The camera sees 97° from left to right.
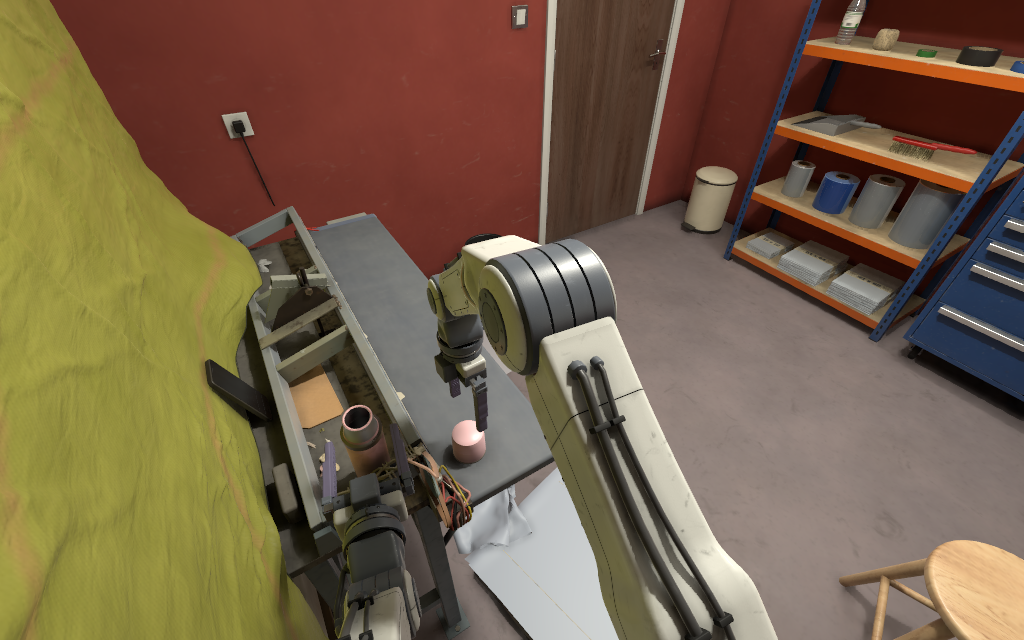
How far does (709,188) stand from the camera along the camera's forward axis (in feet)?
9.273

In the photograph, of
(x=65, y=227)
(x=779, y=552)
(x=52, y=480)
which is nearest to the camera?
(x=52, y=480)

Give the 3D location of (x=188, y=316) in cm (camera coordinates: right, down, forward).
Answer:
(-64.5, -0.7, 90.4)

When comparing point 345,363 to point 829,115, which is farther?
point 829,115

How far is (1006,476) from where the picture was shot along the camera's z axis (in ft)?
5.434

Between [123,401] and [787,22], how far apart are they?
317.3 cm

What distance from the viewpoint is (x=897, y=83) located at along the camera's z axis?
2.115 m

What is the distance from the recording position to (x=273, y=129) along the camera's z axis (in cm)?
177.3

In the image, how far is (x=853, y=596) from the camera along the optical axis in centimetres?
135.8

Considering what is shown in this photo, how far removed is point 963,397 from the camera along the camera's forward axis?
6.366 feet

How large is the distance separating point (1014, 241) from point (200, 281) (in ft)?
8.495

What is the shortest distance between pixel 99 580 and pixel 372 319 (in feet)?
2.718

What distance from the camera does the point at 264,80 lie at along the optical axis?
1.673m

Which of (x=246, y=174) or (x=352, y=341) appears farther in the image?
(x=246, y=174)

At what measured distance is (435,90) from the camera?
2019 millimetres

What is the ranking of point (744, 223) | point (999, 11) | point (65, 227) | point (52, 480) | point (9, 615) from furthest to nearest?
point (744, 223), point (999, 11), point (65, 227), point (52, 480), point (9, 615)

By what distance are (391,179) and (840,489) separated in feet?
7.278

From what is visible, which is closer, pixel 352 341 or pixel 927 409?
pixel 352 341

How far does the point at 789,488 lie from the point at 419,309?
4.773 feet

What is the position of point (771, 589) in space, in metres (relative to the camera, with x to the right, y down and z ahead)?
(0.787, 0.817, 1.373)

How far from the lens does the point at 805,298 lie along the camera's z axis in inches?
97.46

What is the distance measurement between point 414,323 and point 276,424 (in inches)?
15.30

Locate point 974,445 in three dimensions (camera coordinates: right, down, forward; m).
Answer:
(1.795, 0.487, 1.758)
